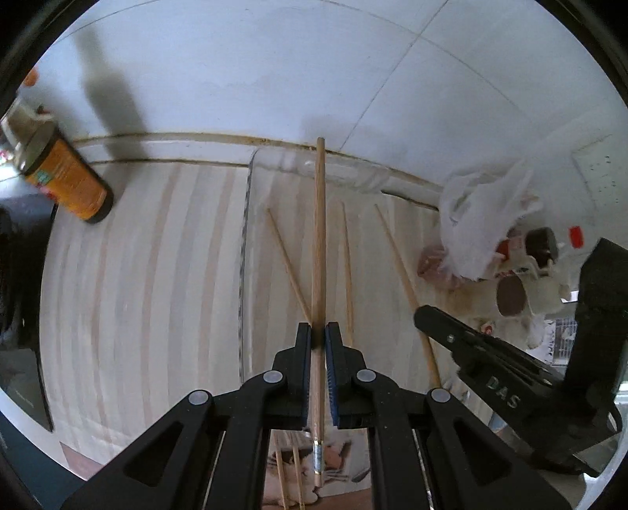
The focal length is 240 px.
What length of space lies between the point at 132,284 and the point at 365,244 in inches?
11.75

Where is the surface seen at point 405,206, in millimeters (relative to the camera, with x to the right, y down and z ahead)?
(133, -89, 338)

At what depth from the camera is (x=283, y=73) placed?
0.157 m

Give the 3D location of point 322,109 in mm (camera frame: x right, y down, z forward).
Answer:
(5, -154, 201)

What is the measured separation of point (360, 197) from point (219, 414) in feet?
1.012

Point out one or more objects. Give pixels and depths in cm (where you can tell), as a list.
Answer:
- bottle (74, 176)
- cup (514, 297): 23.2 cm
- plastic bag (482, 219): 22.4 cm
- tray (251, 235): 27.3 cm
- wall (235, 59)

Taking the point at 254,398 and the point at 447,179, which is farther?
the point at 447,179

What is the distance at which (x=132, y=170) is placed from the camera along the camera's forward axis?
0.239 meters

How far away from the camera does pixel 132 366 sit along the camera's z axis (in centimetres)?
20.6

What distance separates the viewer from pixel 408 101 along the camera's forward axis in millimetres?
173

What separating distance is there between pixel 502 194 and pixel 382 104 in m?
0.167

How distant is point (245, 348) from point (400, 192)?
298 millimetres

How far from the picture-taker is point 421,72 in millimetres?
136

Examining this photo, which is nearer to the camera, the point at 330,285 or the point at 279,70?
the point at 279,70

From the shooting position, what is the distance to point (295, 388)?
0.246 feet

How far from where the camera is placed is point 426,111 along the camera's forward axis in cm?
18.1

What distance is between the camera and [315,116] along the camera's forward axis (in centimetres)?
21.1

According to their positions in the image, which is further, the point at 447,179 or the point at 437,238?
the point at 437,238
